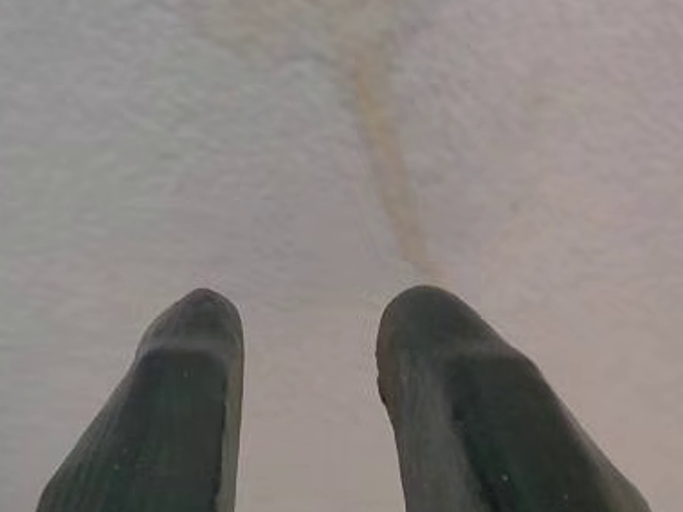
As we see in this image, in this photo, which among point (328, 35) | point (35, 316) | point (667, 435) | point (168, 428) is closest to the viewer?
point (168, 428)

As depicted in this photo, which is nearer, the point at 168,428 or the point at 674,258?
the point at 168,428

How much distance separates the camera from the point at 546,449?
6.7cm

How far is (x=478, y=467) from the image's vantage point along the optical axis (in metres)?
0.067

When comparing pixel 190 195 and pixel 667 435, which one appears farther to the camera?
pixel 667 435

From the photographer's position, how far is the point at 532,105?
0.620 feet

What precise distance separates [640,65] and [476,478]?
0.148m

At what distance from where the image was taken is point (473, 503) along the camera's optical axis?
2.60 inches

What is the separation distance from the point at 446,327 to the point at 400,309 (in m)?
0.014

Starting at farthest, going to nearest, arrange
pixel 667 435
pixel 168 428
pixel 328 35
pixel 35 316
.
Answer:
pixel 667 435 > pixel 35 316 > pixel 328 35 > pixel 168 428

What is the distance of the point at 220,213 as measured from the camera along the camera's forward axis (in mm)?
198

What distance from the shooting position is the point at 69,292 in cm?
20.8

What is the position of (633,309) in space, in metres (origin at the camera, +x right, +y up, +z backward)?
(0.083, -0.016, -0.224)

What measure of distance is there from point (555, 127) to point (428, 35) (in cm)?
4.1

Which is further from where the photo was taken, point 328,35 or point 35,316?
point 35,316

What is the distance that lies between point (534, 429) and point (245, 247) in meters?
0.143

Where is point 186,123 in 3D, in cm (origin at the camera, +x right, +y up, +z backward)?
(-4.0, 3.4, -18.5)

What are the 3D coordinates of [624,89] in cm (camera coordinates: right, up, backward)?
(6.8, 4.0, -18.9)

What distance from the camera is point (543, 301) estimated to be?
22.0 centimetres

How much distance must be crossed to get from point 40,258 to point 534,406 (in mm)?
167

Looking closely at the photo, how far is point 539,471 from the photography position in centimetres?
6.5

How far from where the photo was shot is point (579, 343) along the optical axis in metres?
0.229

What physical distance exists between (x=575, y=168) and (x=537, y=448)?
14.4cm
